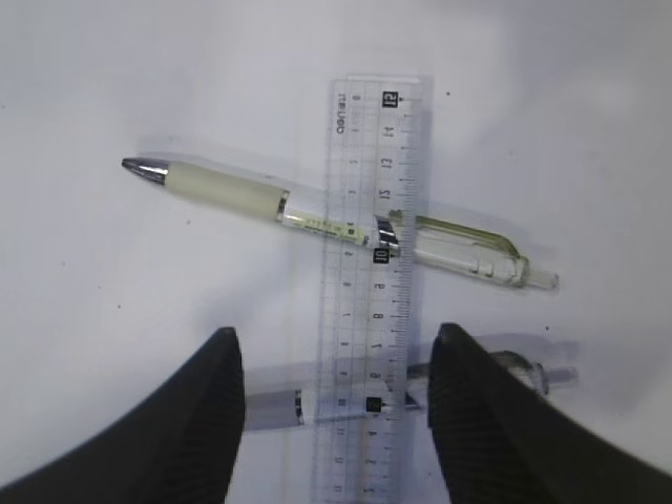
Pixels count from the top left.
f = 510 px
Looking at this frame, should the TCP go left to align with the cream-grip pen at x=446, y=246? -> nope
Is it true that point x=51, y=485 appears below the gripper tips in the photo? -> yep
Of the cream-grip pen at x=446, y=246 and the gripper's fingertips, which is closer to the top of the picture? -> the cream-grip pen at x=446, y=246
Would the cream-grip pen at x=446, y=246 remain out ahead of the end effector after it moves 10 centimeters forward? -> nope
